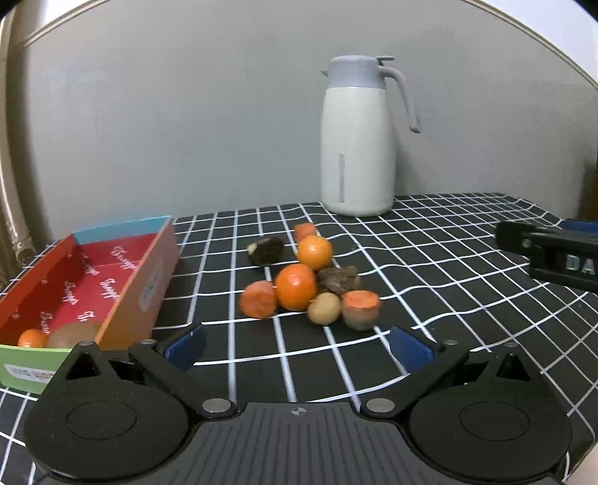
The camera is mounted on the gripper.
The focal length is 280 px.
In the actual world, the surface at (395,360) is how far from the surface at (127,297)?

My estimate is 198 mm.

How far does the surface at (315,368) lie from the point of view of this shot?

182 mm, roughly.

How far does the surface at (144,302) lie from the point of view of this shot?

The surface at (144,302) sits about 203 mm away.

Which is closer to where the photo was taken from, the surface at (305,193) or the surface at (197,277)?

The surface at (197,277) is nearer the lens.

Would you say the surface at (302,123) or the surface at (395,360) is farther from the camera?

The surface at (302,123), by depth.

the depth at the surface at (127,297)?

It's about 172 mm away.

how far away is the surface at (315,368) from the surface at (302,123)

Roughly 443 mm.

